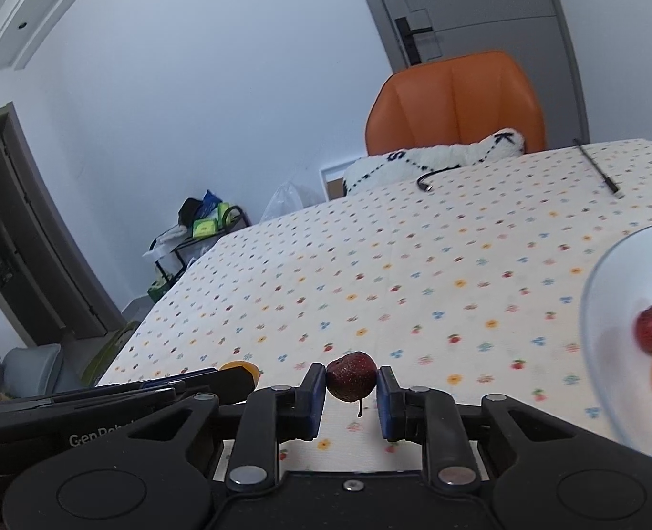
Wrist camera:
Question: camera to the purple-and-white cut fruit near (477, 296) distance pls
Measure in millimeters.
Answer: I can't find the purple-and-white cut fruit in this picture.

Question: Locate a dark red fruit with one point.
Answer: (352, 375)

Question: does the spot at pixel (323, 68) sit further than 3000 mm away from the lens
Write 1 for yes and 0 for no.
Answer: 0

